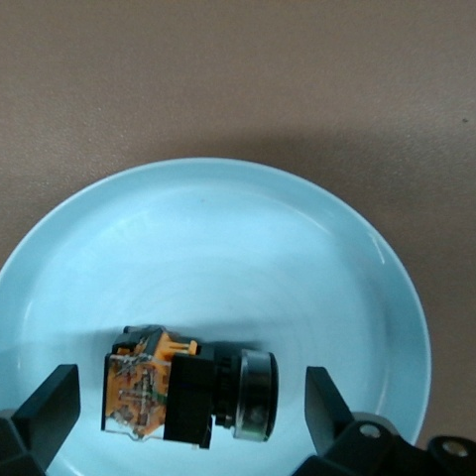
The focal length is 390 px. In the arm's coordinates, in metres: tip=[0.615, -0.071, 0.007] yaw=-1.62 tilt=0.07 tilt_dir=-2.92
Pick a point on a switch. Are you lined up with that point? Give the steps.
Switch: at (189, 397)
Spot straight below the gripper: (192, 387)
Error right in the image ≈ 0.001 m
Error up in the image ≈ 0.006 m, ignoring height (the point only appears below the landing spot because of the viewpoint)
Image right, in the arm's axes = (cos(yaw), sin(yaw)) = (cos(-1.62), sin(-1.62)) = (-0.049, -0.999)
Image up, in the arm's axes = (-sin(yaw), cos(yaw)) = (0.999, -0.049)
Move = error right × image right + error up × image up = 0.001 × (-0.049, -0.999) + 0.006 × (0.999, -0.049) = (0.006, -0.001) m
Goal = tip + move = (0.615, -0.071) + (0.006, -0.001) = (0.621, -0.072) m
Distance to move = √(0.006² + (-0.001)²) = 0.006 m
Lined up (within 0.02 m)? 0.006 < 0.02, so yes
